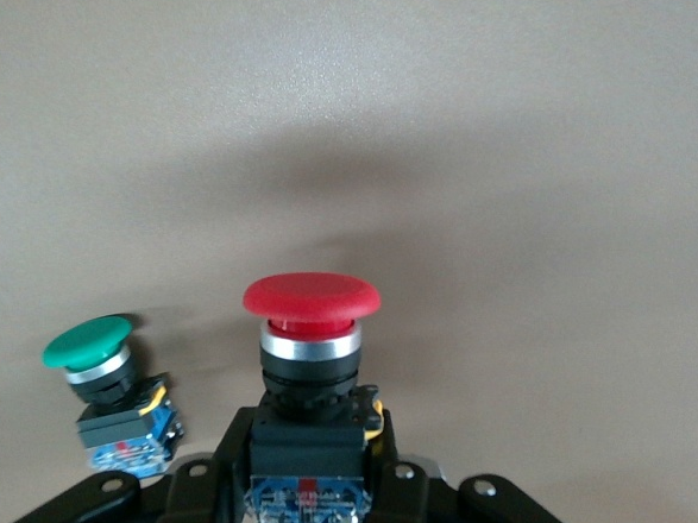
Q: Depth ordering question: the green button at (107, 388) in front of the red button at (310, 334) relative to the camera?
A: No.
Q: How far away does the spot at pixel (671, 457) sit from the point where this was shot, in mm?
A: The camera is 259 mm from the spot at pixel (671, 457).
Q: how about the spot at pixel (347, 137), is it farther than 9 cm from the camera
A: Yes.
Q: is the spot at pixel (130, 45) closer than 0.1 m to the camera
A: No.
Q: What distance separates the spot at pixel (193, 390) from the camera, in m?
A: It's 0.240 m away.
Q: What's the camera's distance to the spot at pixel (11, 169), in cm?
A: The depth is 20.7 cm.
